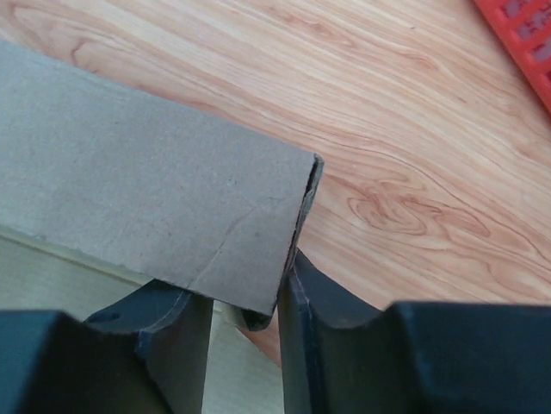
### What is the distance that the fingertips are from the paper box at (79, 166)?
7.1cm in a straight line.

